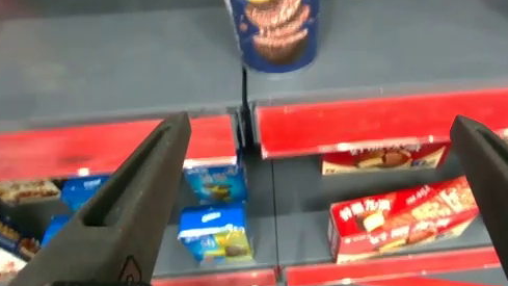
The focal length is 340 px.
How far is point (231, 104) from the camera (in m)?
0.258
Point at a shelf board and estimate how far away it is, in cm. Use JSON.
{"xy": [103, 43], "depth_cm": 30.4}
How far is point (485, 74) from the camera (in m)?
0.271
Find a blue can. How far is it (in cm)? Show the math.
Position in the image: (275, 19)
Opposite edges: (229, 10), (318, 10)
Size in the image = 318 - 229 = 89 px
Actual size ≈ 6.3 cm
Distance from the camera = focal length * actual size / size in the image = 340 * 6.3 / 89 = 24.1 cm
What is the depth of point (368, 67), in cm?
28.1
